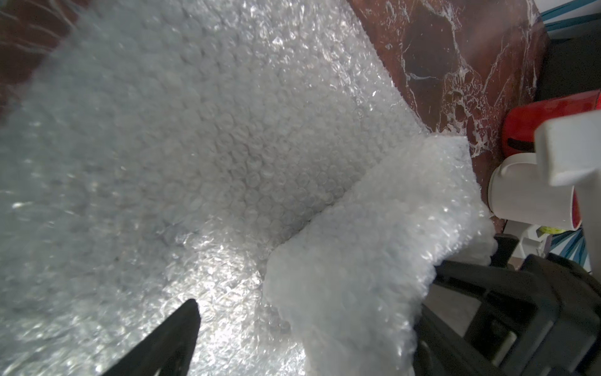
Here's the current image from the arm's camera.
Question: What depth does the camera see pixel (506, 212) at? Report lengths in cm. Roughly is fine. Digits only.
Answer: 31

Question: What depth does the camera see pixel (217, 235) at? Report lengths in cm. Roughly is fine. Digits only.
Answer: 13

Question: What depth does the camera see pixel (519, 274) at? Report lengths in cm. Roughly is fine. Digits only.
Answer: 9

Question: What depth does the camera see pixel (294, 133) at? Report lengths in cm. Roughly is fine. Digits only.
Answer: 15

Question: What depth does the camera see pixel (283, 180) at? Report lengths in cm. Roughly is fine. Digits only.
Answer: 15

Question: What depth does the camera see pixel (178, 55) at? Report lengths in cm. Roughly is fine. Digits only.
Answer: 11

